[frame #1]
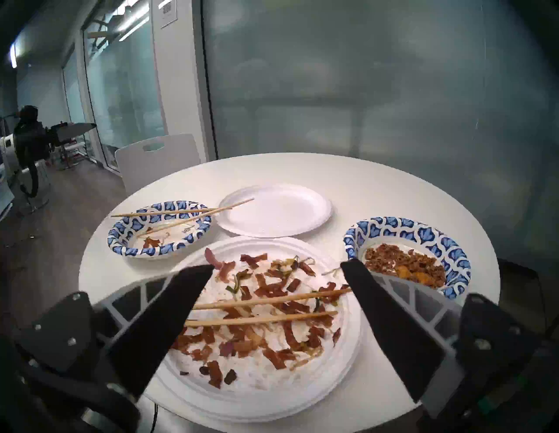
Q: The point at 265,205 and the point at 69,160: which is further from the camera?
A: the point at 69,160
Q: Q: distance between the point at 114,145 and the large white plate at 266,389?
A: 3607 mm
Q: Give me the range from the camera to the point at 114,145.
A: 2730 mm
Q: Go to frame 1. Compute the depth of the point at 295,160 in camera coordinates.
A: 803 mm
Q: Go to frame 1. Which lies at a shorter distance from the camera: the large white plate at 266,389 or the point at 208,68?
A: the large white plate at 266,389
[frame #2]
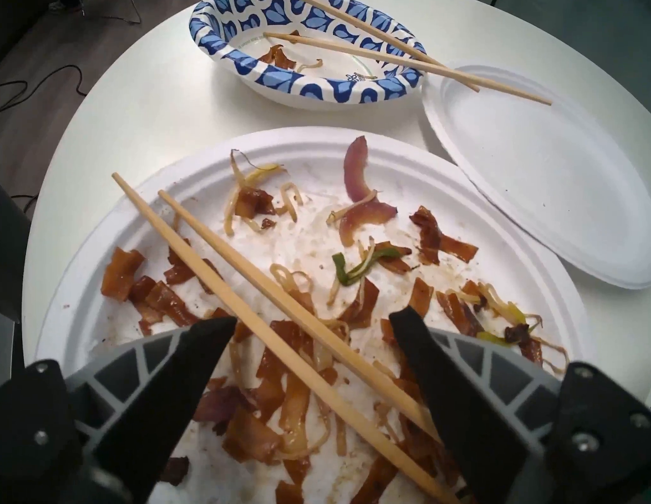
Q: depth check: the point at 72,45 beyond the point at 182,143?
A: yes
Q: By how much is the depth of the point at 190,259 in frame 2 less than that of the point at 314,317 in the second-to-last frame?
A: 108 mm
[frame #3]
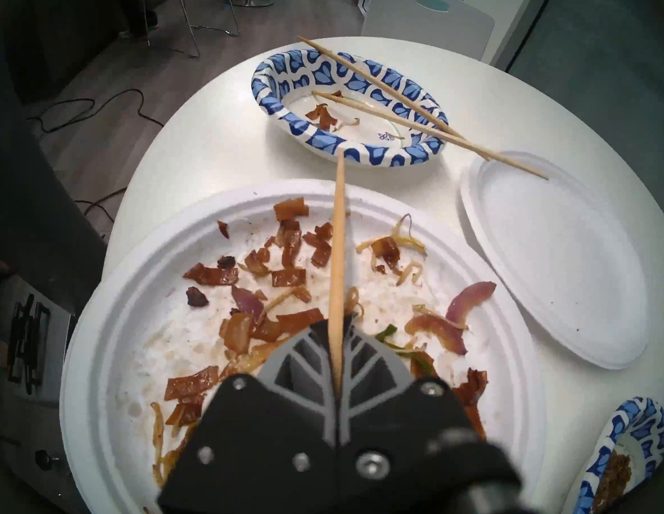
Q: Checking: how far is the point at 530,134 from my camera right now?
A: 369 mm
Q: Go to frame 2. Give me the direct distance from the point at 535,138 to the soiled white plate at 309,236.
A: 250 mm
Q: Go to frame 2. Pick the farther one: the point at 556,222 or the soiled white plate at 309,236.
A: the point at 556,222
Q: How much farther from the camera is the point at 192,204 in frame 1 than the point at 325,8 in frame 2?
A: 209 mm
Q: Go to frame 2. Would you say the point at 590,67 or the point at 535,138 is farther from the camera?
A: the point at 590,67
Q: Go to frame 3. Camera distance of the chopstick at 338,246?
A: 142 mm
